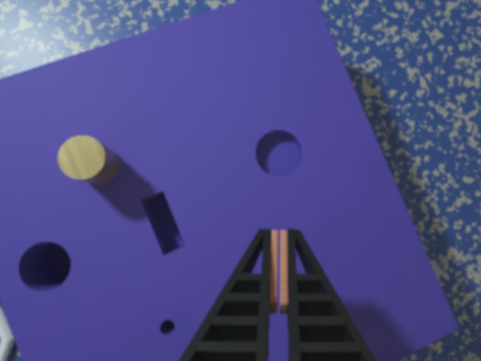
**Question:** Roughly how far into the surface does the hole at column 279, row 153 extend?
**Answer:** ~0.007 m

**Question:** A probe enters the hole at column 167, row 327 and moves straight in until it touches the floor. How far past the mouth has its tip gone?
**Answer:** ~0.010 m

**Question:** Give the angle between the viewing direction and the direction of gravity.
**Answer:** ~5 degrees

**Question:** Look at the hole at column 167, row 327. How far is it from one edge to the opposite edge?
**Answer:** ~0.006 m

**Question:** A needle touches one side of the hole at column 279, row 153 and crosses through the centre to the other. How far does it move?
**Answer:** ~0.022 m

